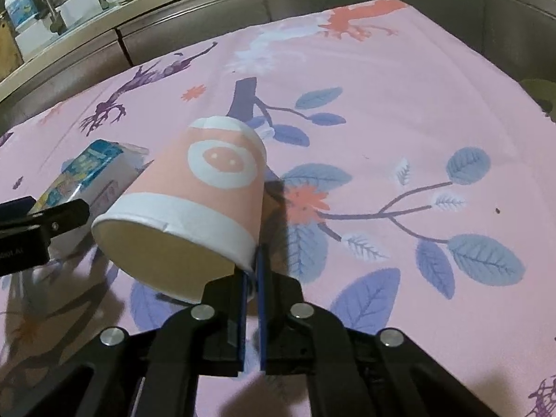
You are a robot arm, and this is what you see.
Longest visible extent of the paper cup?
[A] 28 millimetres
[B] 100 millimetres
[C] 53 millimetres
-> B
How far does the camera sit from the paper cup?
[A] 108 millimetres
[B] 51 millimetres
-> A
